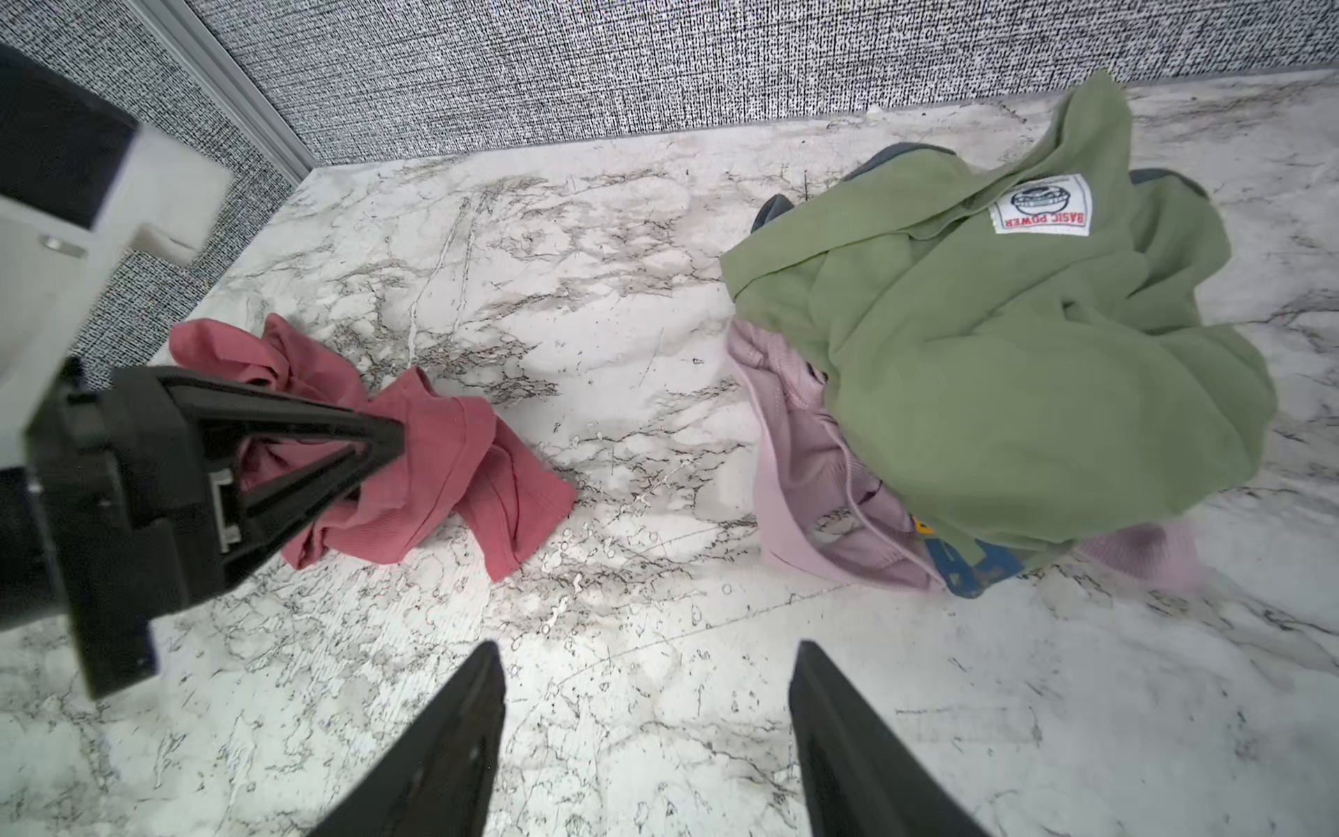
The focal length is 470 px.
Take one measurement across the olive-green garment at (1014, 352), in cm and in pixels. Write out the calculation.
Physical size: about 20.4 cm
Opposite edges: (929, 148), (1091, 536)
Size in pixels = sqrt((1091 - 929)^2 + (536 - 148)^2) = 420 px
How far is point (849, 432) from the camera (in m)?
0.229
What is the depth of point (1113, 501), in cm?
17.7
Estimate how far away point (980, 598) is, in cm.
23.6
